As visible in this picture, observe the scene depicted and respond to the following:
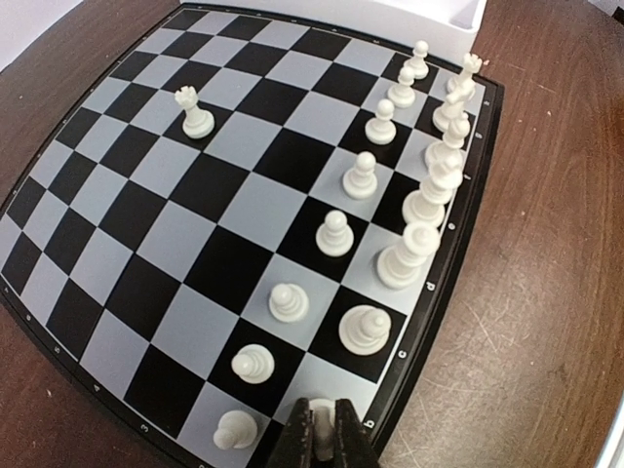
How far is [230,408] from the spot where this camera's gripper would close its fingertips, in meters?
0.049

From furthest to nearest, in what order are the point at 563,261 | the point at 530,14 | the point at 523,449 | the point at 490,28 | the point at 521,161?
the point at 530,14
the point at 490,28
the point at 521,161
the point at 563,261
the point at 523,449

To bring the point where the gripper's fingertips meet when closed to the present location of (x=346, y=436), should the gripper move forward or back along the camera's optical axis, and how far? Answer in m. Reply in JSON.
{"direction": "back", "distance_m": 0.022}

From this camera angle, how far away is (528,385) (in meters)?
0.133

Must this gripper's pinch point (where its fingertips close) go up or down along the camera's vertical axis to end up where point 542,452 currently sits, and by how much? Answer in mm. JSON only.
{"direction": "down", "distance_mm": 55}

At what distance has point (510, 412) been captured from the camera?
0.129 meters

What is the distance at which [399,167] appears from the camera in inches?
6.19

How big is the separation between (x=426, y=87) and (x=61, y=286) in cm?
23.9

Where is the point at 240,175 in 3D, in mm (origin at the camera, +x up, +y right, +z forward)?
(34, -40, 157)

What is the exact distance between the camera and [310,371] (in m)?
0.125

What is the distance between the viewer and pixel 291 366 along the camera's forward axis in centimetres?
12.6

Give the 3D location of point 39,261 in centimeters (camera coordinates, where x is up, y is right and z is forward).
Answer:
(-1.1, -16.4, 14.3)

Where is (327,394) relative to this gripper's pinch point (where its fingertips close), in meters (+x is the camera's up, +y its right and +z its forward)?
(-0.007, 0.001, 0.029)

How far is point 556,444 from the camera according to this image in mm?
120

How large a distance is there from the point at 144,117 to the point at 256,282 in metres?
0.131

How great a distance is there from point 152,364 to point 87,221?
8.9cm

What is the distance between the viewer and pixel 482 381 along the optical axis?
0.444ft

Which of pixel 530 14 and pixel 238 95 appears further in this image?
pixel 530 14

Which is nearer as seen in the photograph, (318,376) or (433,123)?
(318,376)

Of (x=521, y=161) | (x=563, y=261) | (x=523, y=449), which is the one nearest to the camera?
(x=523, y=449)

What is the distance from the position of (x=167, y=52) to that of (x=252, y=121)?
0.113 meters

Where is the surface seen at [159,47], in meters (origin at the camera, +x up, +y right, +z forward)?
(0.152, -0.125, 0.203)

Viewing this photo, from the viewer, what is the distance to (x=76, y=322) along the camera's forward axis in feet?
0.432

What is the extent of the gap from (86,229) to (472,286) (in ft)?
0.680

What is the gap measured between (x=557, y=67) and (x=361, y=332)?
11.74 inches

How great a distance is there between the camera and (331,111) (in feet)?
0.560

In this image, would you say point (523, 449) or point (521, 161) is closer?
point (523, 449)
